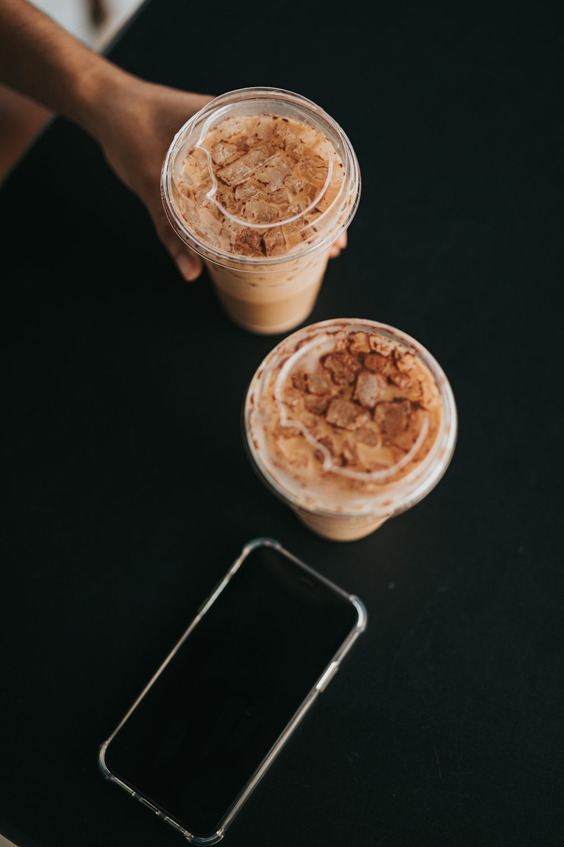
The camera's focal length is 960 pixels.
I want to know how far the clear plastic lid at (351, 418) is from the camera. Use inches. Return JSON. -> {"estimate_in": 16.6}
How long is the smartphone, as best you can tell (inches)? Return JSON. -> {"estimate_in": 5.5}
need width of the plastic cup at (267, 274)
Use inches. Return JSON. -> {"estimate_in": 3.5}
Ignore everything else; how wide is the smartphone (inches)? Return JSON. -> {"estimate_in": 2.8}
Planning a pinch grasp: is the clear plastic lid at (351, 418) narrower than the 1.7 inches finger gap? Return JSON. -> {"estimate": false}
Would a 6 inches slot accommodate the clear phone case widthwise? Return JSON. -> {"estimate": true}
